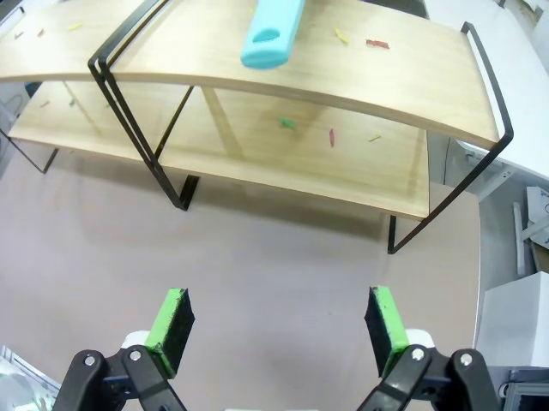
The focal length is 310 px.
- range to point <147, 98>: 48.6 centimeters
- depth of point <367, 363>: 46.0 centimeters
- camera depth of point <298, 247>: 54.2 centimeters
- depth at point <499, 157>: 62.6 centimeters
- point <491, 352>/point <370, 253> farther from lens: point <491, 352>
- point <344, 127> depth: 44.9 centimeters
